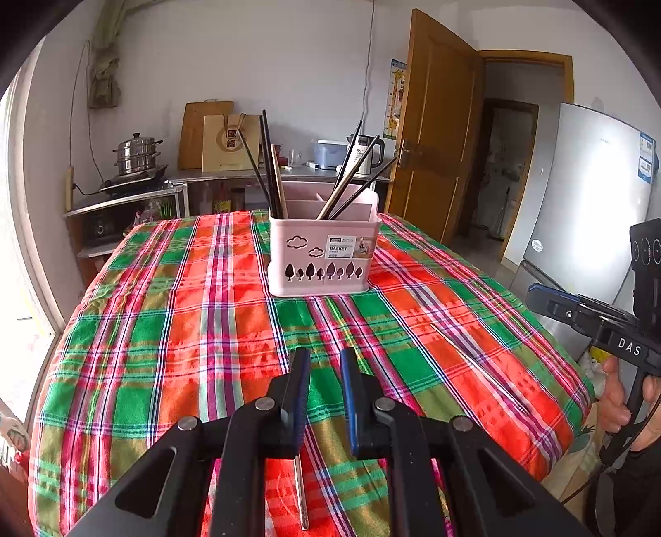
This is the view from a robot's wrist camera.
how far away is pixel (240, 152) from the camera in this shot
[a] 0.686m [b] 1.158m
[b] 1.158m
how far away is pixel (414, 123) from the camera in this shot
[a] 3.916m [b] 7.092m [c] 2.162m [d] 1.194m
[d] 1.194m
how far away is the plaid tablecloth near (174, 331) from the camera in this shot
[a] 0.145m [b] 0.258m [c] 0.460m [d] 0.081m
[b] 0.258m
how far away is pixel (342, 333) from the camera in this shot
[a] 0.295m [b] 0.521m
[a] 0.295m
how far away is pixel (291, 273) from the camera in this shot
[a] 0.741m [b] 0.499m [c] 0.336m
[c] 0.336m
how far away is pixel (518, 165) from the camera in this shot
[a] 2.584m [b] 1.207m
[a] 2.584m
